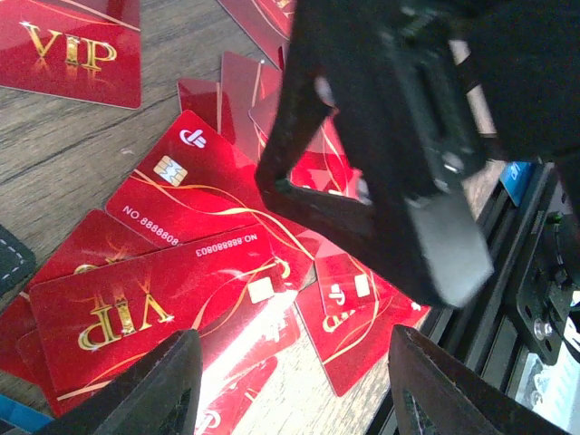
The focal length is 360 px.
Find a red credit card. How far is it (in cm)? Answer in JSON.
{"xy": [107, 314], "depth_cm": 11.6}
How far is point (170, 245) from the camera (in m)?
0.133
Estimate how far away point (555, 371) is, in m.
0.279
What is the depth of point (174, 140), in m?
0.142
